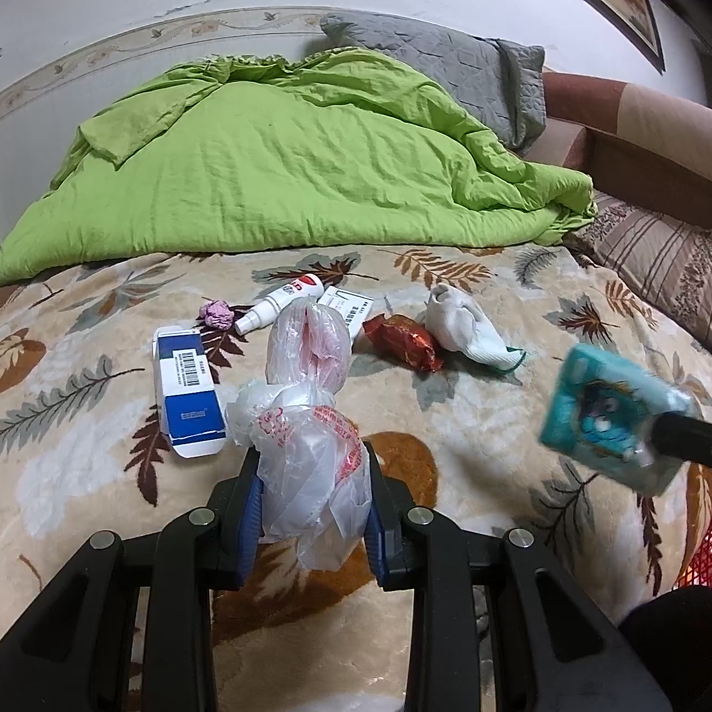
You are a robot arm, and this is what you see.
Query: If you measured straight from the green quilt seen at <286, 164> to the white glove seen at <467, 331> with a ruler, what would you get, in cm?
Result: approximately 44.4 cm
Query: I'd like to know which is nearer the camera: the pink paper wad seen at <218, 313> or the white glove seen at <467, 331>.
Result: the white glove
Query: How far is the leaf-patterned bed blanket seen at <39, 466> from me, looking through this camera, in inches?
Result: approximately 7.1 in
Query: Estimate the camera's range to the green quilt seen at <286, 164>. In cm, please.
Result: approximately 50.7 cm
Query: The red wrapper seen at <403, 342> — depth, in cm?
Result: approximately 26.5 cm
